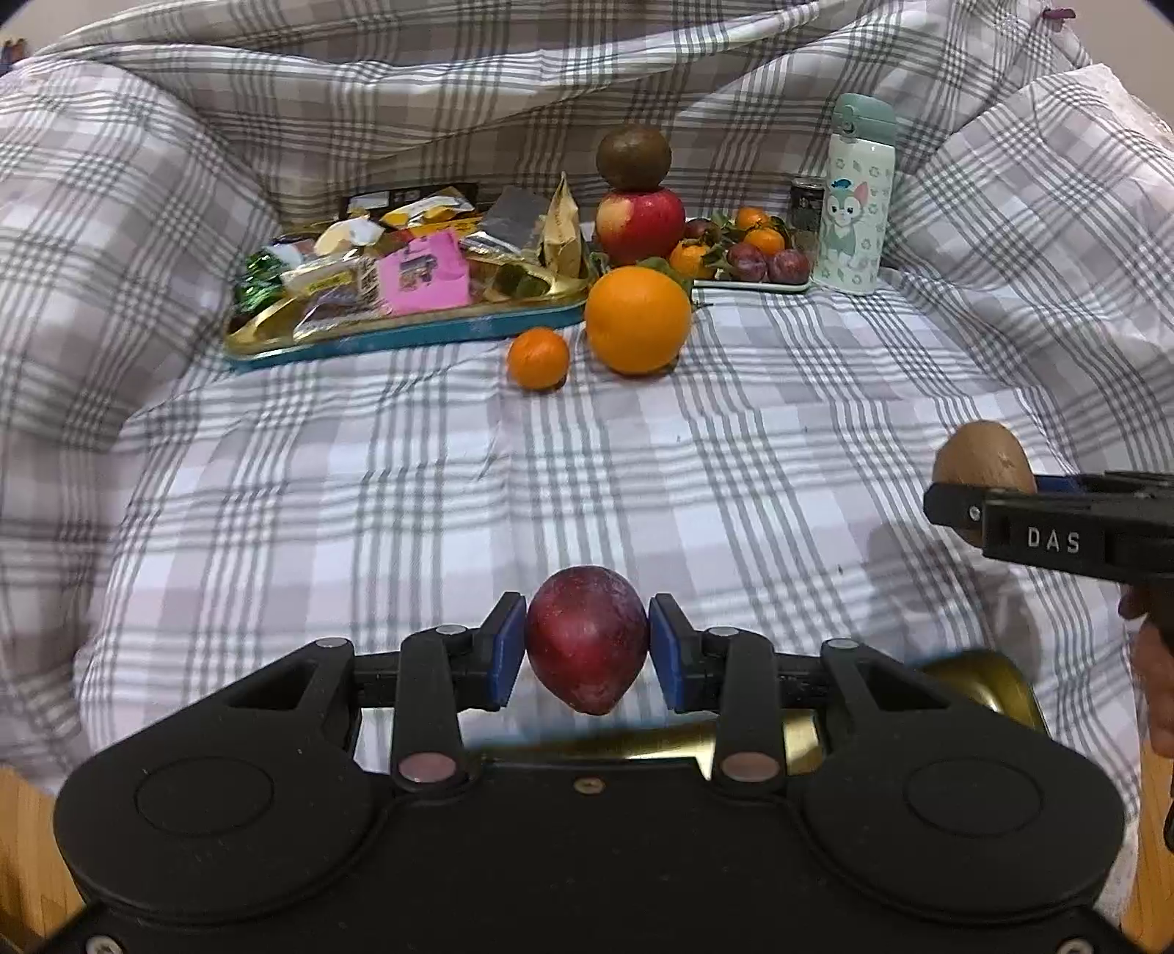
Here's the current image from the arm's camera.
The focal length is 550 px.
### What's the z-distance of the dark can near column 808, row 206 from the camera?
Estimated at 0.462 m.

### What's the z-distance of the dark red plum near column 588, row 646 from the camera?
Estimated at 0.133 m.

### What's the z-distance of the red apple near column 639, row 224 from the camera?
Estimated at 0.403 m.

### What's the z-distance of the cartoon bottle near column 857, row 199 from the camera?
Estimated at 0.397 m.

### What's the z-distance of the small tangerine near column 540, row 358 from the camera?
Estimated at 0.332 m.

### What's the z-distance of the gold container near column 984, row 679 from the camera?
Estimated at 0.215 m.

